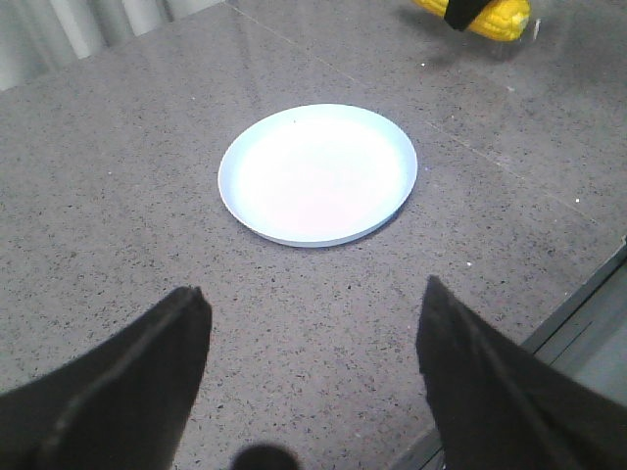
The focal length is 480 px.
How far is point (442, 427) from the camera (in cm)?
10.2
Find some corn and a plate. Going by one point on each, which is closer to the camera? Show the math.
Corn: pixel (504, 19), depth ≈ 50.6 cm
Plate: pixel (316, 175), depth ≈ 45.7 cm
Depths: 45.7 < 50.6
Closer: plate
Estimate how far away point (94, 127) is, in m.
0.553
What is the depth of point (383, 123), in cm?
47.8
